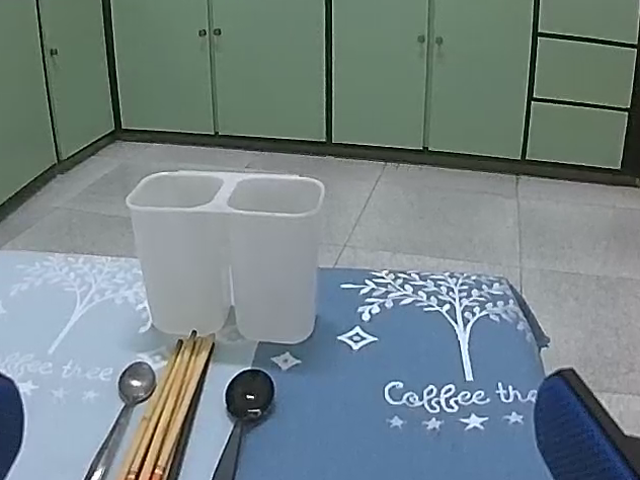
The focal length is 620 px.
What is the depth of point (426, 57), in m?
2.09
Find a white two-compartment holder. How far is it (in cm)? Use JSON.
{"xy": [224, 240], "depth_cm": 47.5}
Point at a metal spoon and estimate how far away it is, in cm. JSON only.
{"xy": [139, 377], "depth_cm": 45.7}
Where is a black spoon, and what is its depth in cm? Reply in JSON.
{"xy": [252, 391], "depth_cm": 43.3}
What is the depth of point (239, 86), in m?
2.38
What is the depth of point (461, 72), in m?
2.08
